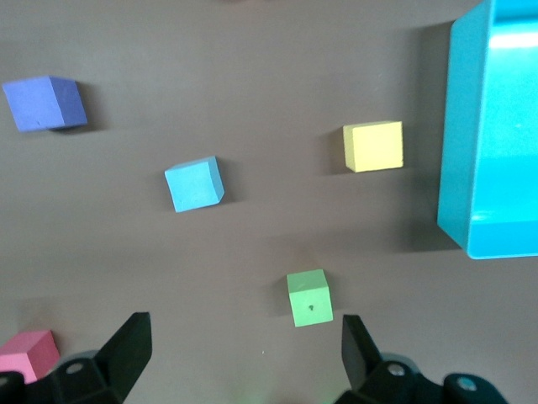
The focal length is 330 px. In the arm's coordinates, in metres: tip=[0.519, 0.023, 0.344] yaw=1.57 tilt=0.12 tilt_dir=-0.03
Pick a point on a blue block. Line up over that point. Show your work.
Blue block: pixel (195, 183)
Going straight down, the gripper lands at: (262, 187)
Error right in the image ~ -0.090 m
Error up in the image ~ 0.020 m
Image right, in the arm's axes = (cos(yaw), sin(yaw)) = (cos(1.57), sin(1.57)) = (0.001, 1.000)
Image up, in the arm's axes = (-sin(yaw), cos(yaw)) = (-1.000, 0.001)
Move = error right * image right + error up * image up = -0.090 * (0.001, 1.000) + 0.020 * (-1.000, 0.001) = (-0.020, -0.090) m
Goal = tip + move = (0.519, 0.023) + (-0.020, -0.090) = (0.499, -0.067) m
Distance to move = sqrt((-0.020)**2 + (-0.090)**2) = 0.092 m
Already lined up (within 0.02 m)? 0.092 >= 0.02, so no
